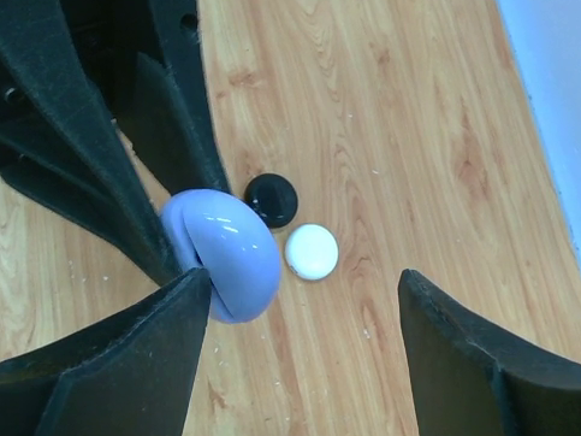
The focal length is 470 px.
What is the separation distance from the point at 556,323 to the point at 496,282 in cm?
10.8

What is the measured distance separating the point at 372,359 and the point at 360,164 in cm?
19.4

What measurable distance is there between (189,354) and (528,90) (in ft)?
2.214

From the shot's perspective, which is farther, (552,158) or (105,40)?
(552,158)

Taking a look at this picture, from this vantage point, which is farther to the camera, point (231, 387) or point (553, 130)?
point (553, 130)

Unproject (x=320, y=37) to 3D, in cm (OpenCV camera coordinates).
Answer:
(3.3, -19.3, 50.1)

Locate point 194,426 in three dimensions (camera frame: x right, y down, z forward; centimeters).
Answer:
(-7.1, 15.6, 35.3)

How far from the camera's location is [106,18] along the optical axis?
0.160 m

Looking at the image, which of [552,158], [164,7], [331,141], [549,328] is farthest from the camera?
[552,158]

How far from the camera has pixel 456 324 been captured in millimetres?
96

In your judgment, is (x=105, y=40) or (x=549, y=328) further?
(x=549, y=328)

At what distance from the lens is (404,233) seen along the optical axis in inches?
19.01

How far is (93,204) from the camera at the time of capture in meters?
0.172

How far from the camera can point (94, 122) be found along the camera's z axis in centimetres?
13.9

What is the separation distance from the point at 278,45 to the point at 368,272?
24.5 cm

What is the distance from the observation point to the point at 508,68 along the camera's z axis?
0.637 metres

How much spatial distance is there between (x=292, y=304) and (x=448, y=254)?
0.642ft

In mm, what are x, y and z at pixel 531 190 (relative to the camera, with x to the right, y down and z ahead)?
(315, -35, 589)

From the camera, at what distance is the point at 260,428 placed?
372 millimetres

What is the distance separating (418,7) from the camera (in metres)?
0.584

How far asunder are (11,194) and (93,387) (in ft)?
1.037

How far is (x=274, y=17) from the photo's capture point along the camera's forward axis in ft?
1.581

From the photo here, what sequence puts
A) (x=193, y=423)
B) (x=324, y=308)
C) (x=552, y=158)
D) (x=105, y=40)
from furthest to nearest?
1. (x=552, y=158)
2. (x=324, y=308)
3. (x=193, y=423)
4. (x=105, y=40)
